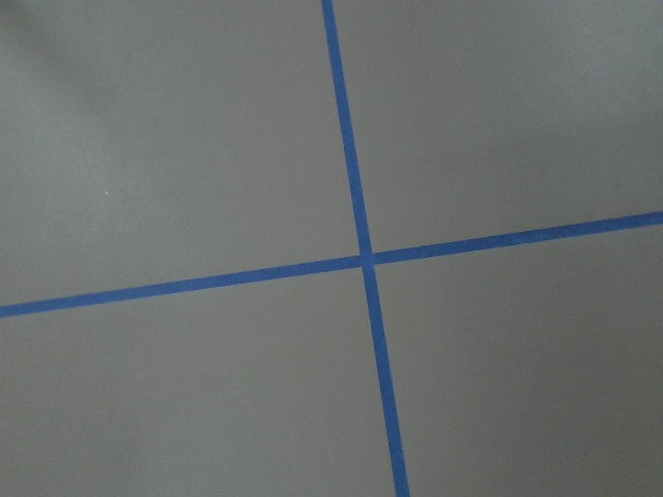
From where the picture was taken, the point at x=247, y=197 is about 40.9 cm away.
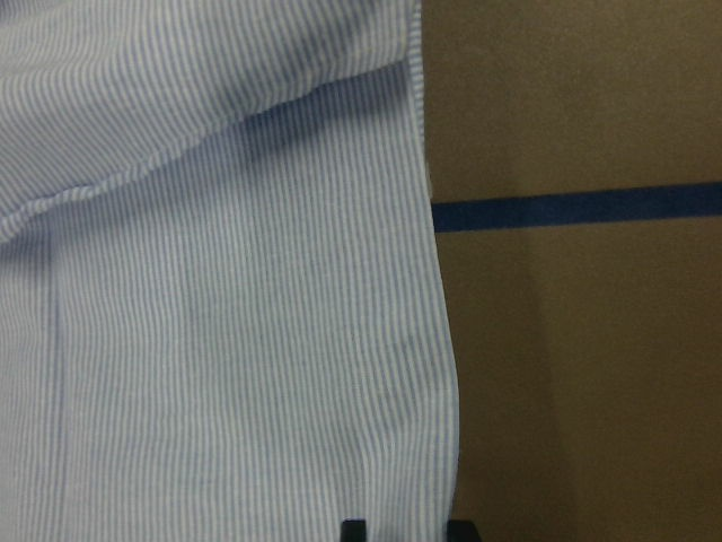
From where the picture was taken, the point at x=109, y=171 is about 17.9 cm away.
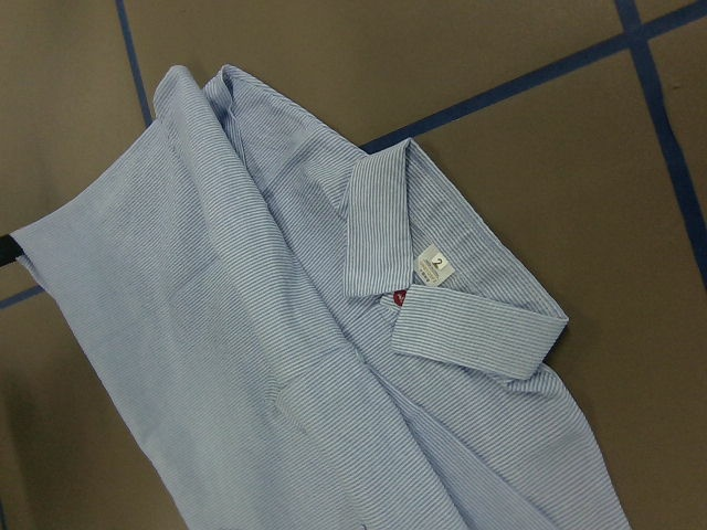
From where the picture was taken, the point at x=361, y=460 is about 35.3 cm away.
